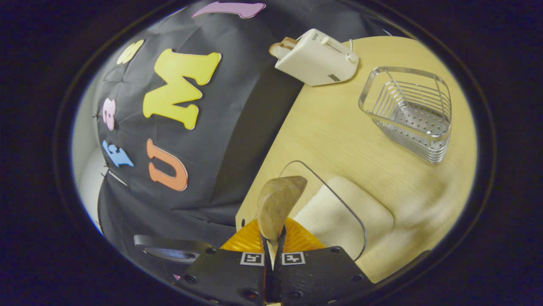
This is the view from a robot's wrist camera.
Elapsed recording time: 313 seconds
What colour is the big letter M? Yellow
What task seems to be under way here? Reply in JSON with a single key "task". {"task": "moving a tan object held in the gripper over a table"}
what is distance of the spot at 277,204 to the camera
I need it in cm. 9.7 cm
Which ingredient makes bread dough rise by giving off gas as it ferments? Yeast
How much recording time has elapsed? 313 seconds
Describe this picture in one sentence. A gripper holds a tan object over a light wooden table with a toaster and a wire basket on it, next to black material decorated with colourful letters.
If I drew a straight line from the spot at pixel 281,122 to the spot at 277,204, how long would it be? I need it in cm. 51.3 cm
